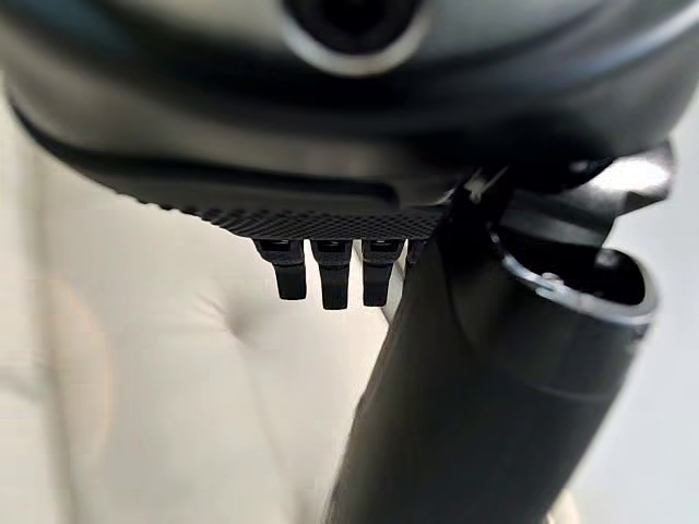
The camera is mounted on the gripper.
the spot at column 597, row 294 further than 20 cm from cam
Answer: no
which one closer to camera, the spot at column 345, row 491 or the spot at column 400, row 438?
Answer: spot at column 400, row 438
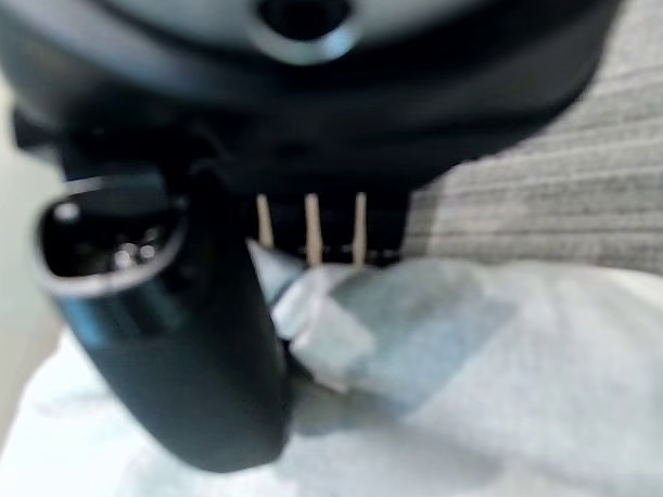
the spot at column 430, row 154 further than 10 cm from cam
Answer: no
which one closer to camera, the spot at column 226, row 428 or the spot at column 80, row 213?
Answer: spot at column 80, row 213
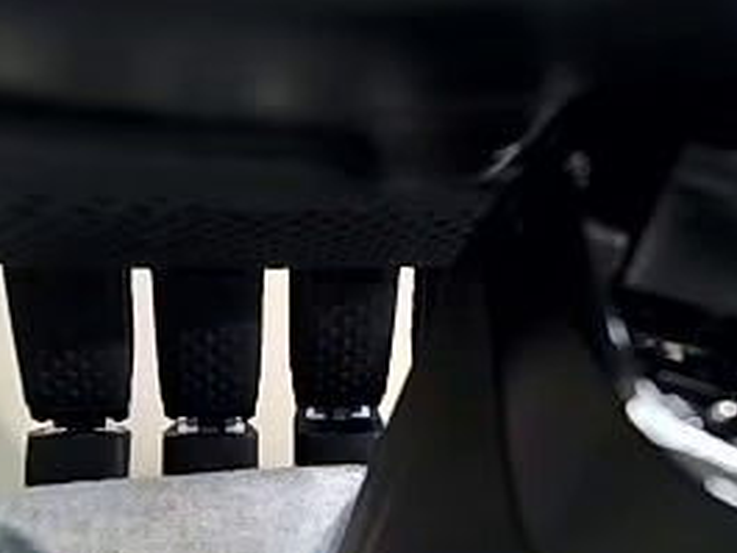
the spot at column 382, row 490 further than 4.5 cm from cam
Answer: yes
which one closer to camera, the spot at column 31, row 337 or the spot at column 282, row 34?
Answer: spot at column 282, row 34
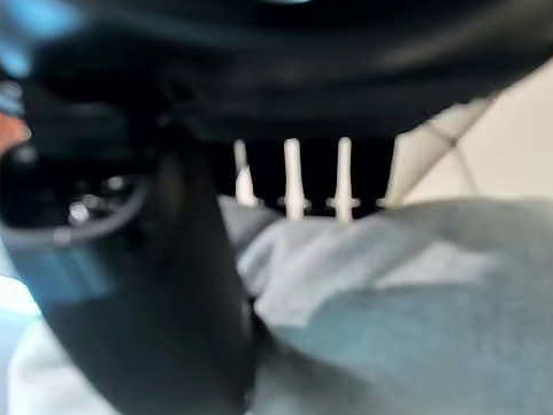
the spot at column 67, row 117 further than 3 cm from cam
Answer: yes
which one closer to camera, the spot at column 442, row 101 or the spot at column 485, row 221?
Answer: spot at column 442, row 101
